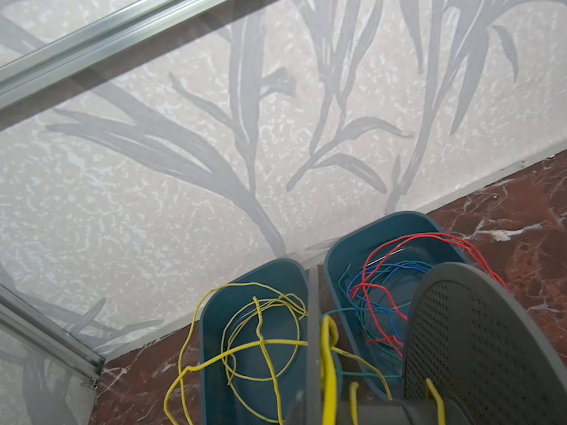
If I'm looking through this camera, how far away is the bin at (284, 280)? Answer: 51.6 cm.
Tell me how far into the scene pixel (349, 307) sits, measured from the camera. Answer: 43.0 cm.
Which is farther out, pixel (240, 412) or pixel (182, 227)? Answer: Pixel (182, 227).
Is pixel (514, 382) farther from the camera than pixel (52, 407)? Answer: Nope.
What's the distance to pixel (264, 340) from the camera position? Answer: 49.1 cm.
What is the depth value of pixel (521, 169)? Answer: 52.4 cm.
